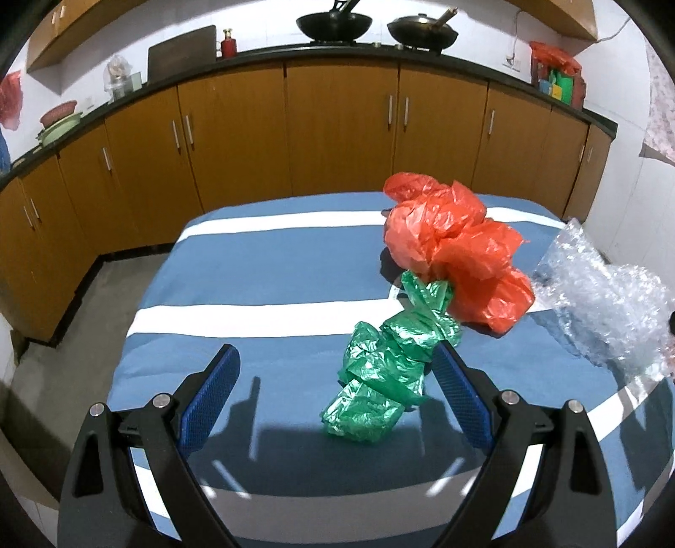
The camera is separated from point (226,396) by 9.4 cm.
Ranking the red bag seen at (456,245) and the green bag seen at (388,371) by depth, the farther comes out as the red bag.
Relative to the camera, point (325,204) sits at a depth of 30.0 cm.
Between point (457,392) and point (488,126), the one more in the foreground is point (457,392).
